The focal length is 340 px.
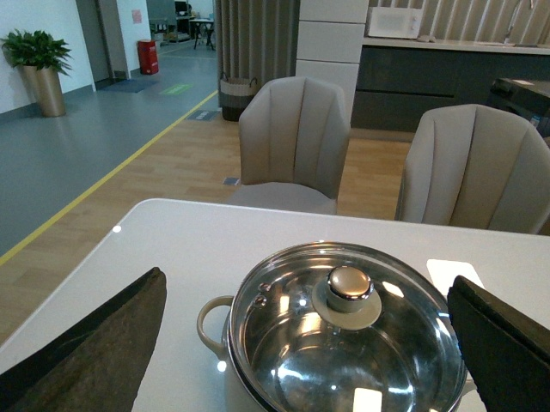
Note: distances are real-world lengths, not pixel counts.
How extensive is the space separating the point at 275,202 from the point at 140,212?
742mm

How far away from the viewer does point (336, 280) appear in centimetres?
32.4

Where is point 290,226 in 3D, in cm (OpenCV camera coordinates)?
(3.6, 3.3, 77.8)

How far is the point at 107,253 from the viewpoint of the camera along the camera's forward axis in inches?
26.57

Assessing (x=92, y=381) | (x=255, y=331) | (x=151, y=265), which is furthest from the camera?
(x=151, y=265)

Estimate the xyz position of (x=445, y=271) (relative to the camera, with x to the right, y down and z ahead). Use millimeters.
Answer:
(333, 117, 664)

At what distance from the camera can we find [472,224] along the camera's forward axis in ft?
3.937

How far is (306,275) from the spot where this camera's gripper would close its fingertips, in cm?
34.1

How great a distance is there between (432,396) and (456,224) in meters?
1.039

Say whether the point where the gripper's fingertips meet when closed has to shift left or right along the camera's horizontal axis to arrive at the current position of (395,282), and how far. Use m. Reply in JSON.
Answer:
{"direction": "right", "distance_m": 0.140}

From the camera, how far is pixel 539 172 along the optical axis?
100.2 centimetres

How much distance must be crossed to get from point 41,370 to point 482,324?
97 millimetres

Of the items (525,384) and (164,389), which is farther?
(164,389)

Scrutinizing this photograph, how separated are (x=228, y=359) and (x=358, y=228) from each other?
51.3 cm

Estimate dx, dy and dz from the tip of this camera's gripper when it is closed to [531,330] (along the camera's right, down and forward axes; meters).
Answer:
(0.048, 0.005, -0.026)

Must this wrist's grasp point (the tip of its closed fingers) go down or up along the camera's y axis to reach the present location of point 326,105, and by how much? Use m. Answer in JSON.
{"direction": "up", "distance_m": 0.464}

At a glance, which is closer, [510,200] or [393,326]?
[393,326]

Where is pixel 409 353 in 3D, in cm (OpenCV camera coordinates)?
(15.5, 16.2, 39.0)

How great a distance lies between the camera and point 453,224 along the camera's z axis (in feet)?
4.035

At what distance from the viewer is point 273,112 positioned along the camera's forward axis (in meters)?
1.500

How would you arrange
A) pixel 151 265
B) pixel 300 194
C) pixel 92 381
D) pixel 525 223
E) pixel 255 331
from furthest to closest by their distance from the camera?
pixel 300 194
pixel 525 223
pixel 151 265
pixel 255 331
pixel 92 381

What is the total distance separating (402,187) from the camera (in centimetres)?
114.5

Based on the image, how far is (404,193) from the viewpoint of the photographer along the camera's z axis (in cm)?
114.0

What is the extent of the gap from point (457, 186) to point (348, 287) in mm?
1032

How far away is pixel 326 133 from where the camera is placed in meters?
1.451

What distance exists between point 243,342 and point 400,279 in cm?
20.6
